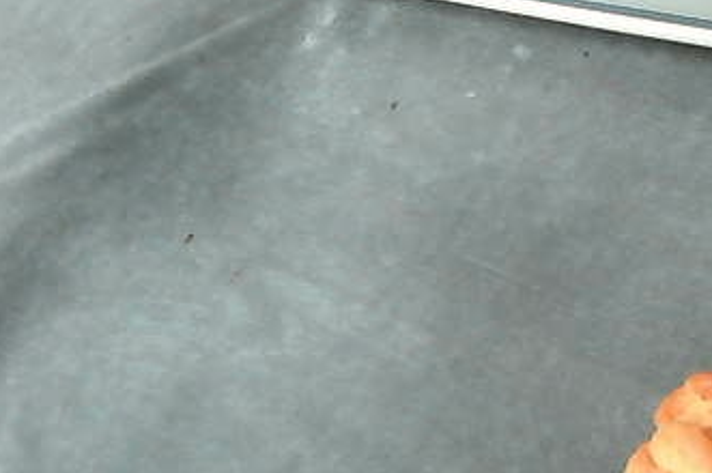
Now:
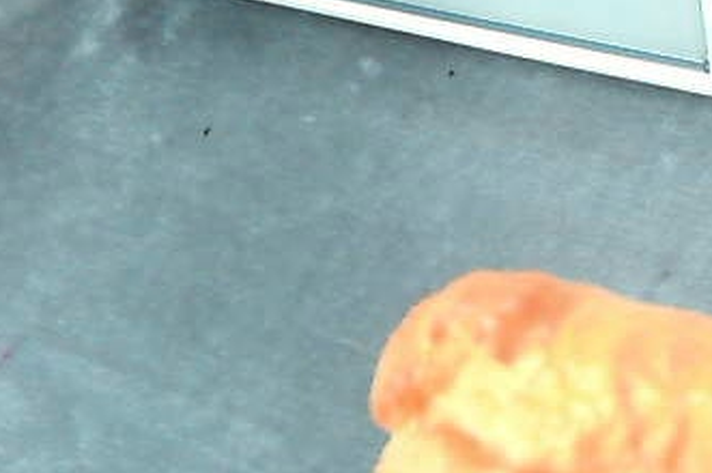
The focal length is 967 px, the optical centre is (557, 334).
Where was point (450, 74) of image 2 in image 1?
[585, 54]
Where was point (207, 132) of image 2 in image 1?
[394, 106]
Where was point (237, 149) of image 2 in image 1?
[415, 118]
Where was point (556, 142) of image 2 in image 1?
[665, 107]
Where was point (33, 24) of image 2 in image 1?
[270, 27]
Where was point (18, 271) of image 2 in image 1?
[248, 212]
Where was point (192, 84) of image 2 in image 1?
[385, 69]
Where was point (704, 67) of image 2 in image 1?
out of view
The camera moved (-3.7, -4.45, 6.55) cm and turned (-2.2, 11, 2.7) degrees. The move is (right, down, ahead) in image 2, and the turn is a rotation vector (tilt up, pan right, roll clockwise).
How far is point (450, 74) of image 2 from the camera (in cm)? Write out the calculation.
Match in image 1: (585, 54)
Lens distortion: small
With the camera's turn undone = (585, 54) rotated by (2.2, -11, -2.7) degrees = (383, 12)
Shift in x = 383 - 450 = -67 px
Pixels from centre = 383 - 557 = -174 px
Depth = (focal length · move right - pixels from centre · move ahead) / shift = (967 · (-3.7) - (-174) · 6.55) / (-67) = (-3577.9 - (-1139.7)) / (-67) = -2438.2 / (-67) = 36.4 cm
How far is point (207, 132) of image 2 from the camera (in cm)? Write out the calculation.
Match in image 1: (394, 106)
Lens distortion: small
With the camera's turn undone = (394, 106) rotated by (2.2, -11, -2.7) degrees = (179, 66)
Shift in y = 66 - 132 = -66 px
Pixels from centre = 66 - 334 = -268 px
Depth = (focal length · move down - pixels from centre · move ahead) / shift = (967 · (-4.45) - (-268) · 6.55) / (-66) = (-4303.15 - (-1755.4)) / (-66) = -2547.75 / (-66) = 38.6 cm
